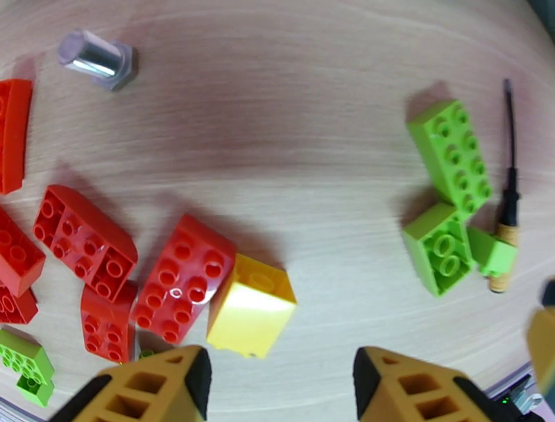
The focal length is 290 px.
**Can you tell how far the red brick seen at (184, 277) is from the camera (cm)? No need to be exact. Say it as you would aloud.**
thirteen centimetres

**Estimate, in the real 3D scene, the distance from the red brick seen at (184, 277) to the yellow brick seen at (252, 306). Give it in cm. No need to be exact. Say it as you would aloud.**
three centimetres

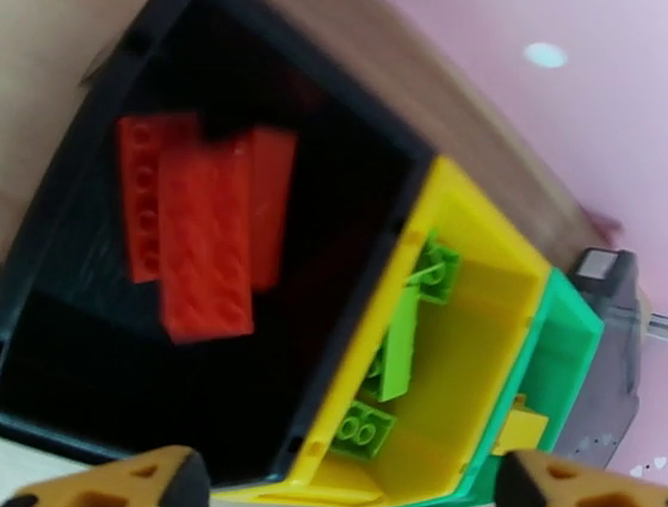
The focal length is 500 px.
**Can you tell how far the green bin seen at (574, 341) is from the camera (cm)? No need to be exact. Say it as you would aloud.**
thirty-four centimetres

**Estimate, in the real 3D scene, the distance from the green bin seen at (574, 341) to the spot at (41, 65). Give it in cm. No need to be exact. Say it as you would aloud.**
thirty-eight centimetres

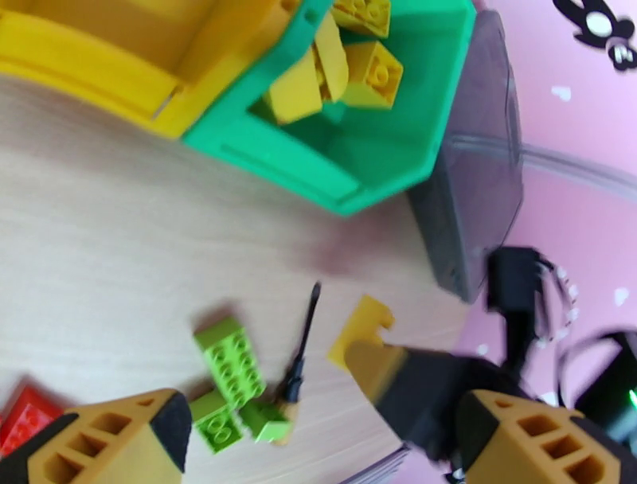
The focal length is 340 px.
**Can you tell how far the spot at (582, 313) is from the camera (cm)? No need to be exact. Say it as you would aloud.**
forty-nine centimetres

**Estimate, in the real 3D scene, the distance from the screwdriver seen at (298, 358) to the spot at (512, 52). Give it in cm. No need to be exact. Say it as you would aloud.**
forty-five centimetres

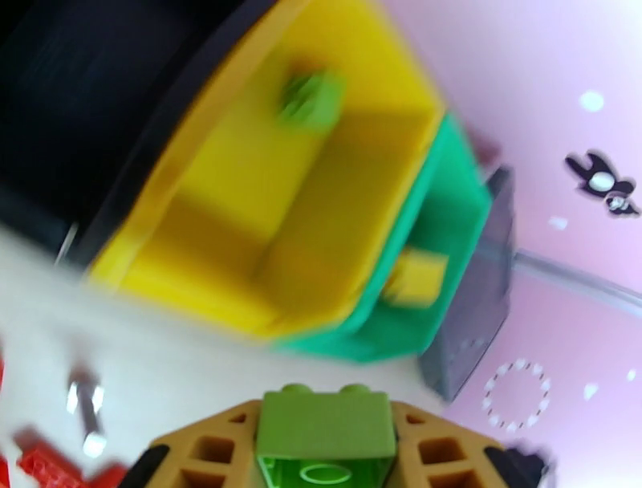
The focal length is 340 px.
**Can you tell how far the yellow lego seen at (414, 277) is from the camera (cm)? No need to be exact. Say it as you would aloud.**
twenty-two centimetres

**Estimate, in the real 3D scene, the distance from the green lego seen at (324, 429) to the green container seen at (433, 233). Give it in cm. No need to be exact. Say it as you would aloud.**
twenty-five centimetres

